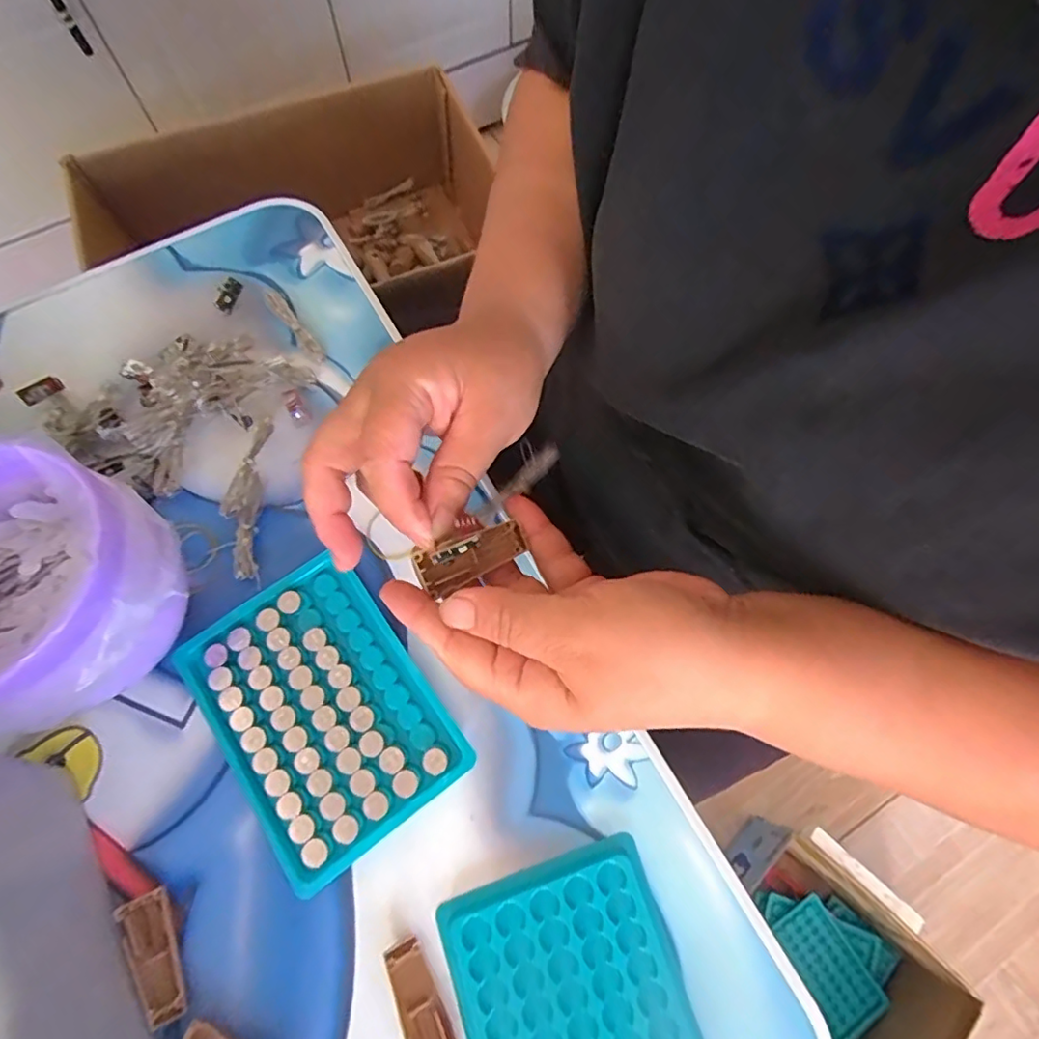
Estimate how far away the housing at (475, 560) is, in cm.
25.2
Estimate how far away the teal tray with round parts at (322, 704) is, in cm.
28.0
